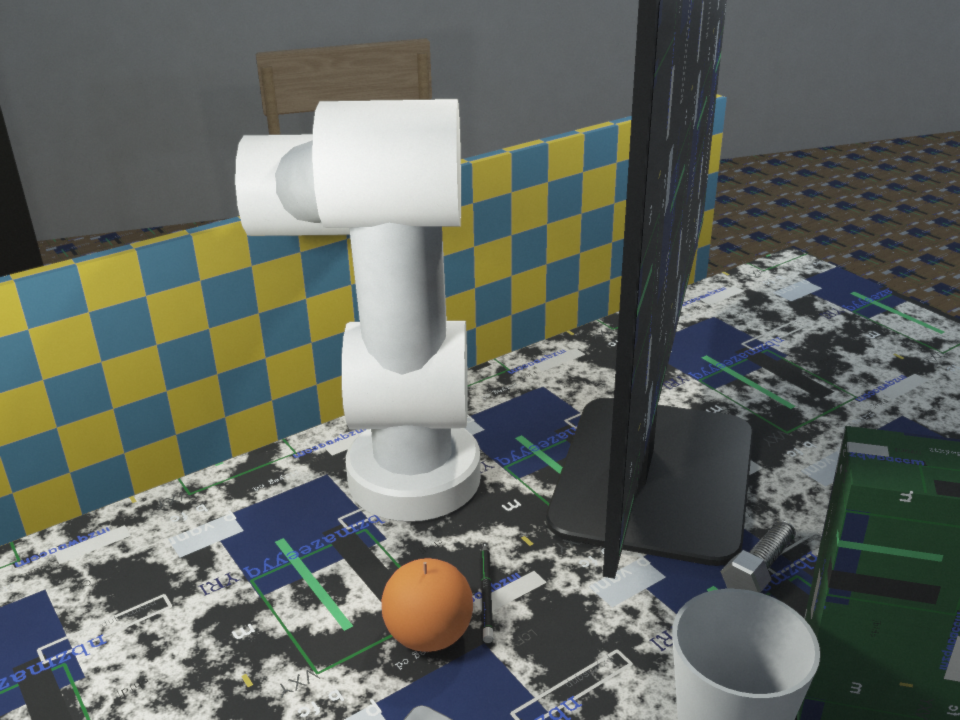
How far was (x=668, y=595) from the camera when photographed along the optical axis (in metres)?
0.81

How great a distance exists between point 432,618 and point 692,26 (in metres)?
0.45

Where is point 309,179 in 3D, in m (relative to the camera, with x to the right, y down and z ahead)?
(-0.140, -0.148, 0.815)

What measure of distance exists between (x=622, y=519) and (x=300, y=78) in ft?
6.60

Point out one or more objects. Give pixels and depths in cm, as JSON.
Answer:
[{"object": "bolt", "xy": [758, 559], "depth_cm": 79.5}]

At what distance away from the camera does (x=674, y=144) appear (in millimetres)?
624

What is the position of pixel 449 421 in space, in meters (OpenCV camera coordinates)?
(-0.026, 0.053, 0.851)

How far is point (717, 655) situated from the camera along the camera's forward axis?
2.242ft

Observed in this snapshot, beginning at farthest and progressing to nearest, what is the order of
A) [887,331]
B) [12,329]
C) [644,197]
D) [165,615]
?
[887,331], [12,329], [165,615], [644,197]

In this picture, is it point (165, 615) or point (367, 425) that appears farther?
point (367, 425)

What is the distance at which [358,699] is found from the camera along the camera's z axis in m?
0.72

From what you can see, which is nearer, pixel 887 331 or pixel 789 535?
pixel 789 535

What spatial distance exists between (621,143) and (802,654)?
0.82 metres

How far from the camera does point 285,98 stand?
2414 millimetres

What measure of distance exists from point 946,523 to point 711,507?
31.1 centimetres

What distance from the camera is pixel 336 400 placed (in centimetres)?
121.7

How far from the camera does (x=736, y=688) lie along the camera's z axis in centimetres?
69.3

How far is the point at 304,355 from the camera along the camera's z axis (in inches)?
45.71
